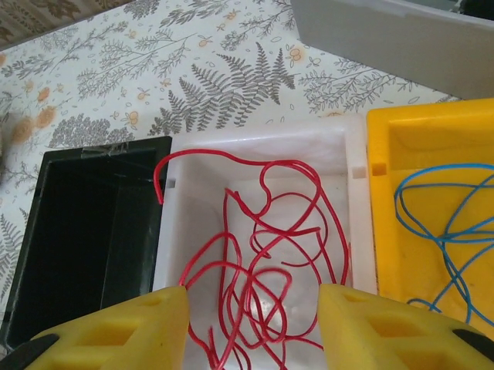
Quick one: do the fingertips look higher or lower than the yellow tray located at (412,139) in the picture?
lower
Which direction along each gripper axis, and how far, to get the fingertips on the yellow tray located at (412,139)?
8.9 cm to the right; 2.5 cm up; 9.0 cm forward
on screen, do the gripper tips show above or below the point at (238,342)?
above
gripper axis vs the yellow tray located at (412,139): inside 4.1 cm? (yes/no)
no
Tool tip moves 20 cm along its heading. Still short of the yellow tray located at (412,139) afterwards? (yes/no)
no
